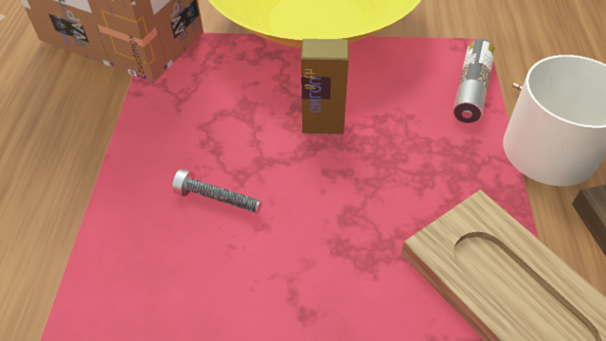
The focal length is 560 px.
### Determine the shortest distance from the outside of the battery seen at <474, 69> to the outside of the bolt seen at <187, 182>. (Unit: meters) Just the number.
0.14

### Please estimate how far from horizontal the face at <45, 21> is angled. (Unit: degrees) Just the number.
90

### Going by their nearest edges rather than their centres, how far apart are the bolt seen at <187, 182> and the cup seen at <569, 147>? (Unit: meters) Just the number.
0.15

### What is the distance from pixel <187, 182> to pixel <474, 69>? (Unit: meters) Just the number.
0.20

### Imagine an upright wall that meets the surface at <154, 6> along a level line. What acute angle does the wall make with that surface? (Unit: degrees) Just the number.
0

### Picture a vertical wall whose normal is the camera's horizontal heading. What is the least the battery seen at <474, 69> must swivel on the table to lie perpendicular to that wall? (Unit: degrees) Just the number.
20

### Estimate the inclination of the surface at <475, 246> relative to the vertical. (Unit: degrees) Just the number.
90

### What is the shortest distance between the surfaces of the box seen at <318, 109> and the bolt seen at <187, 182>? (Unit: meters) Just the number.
0.06

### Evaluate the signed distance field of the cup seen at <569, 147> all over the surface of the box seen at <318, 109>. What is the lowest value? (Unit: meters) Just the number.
0.10

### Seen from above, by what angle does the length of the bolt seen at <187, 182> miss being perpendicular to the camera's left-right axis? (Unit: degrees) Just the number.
68

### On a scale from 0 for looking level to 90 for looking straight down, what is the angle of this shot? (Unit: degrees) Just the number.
51

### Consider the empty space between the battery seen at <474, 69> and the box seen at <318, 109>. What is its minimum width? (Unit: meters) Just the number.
0.07

